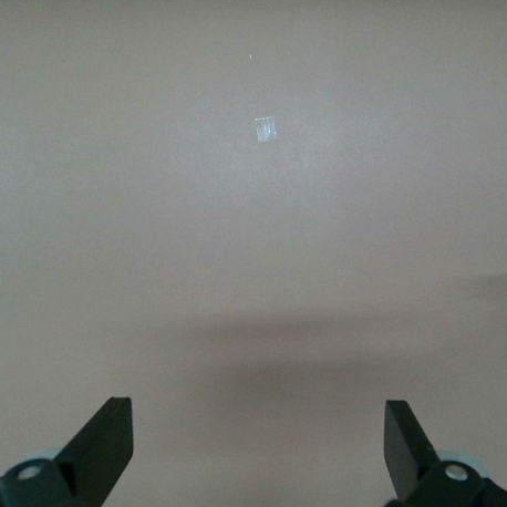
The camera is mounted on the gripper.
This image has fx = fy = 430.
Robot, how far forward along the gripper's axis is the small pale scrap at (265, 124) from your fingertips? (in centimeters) Close to 39.2 cm.
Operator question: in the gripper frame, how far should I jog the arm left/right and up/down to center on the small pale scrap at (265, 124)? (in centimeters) Move the gripper 1.8 cm to the left and 18.1 cm up.
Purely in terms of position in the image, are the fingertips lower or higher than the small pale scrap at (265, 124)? The fingertips are lower in the image.
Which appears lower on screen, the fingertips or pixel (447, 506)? In the 2D image, pixel (447, 506) appears lower than the fingertips.
